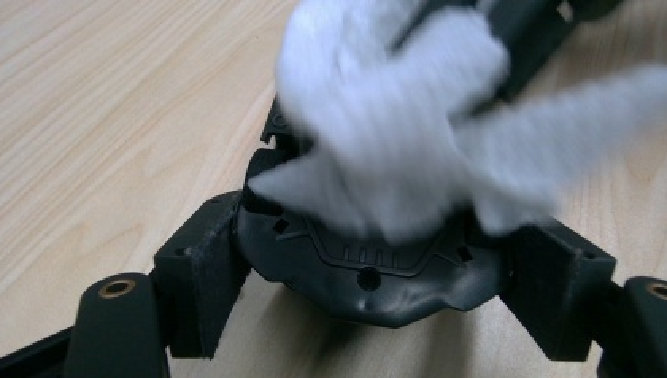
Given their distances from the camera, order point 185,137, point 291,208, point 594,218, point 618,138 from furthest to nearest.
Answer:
point 185,137, point 594,218, point 291,208, point 618,138

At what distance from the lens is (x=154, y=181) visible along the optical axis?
0.14 meters

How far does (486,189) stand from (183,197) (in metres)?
0.11

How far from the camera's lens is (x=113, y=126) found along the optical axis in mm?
156

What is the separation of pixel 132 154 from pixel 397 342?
0.13m

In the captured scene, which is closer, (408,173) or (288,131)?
(408,173)

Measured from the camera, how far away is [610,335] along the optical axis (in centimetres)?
5.6

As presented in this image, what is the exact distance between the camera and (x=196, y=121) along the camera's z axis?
15.5 centimetres

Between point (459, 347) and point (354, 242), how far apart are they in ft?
0.20

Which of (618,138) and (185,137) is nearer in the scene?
(618,138)

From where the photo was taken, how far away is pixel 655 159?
0.14 m

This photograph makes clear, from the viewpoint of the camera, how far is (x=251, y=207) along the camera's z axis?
79 millimetres

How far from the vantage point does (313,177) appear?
2.56 inches

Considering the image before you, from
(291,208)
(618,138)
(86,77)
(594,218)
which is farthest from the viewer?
(86,77)

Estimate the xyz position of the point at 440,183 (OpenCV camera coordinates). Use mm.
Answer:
(20, -1, 63)

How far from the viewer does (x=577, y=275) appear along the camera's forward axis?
0.06m

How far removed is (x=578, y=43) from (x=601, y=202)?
0.304 ft

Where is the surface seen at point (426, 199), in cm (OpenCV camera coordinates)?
(1.8, 0.2, 6.8)

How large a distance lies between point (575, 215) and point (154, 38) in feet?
0.71

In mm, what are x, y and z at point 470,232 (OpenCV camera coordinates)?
(30, 10, 75)

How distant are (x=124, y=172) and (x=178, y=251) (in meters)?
0.10

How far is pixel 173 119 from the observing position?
0.16 metres

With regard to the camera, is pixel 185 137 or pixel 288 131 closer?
pixel 288 131
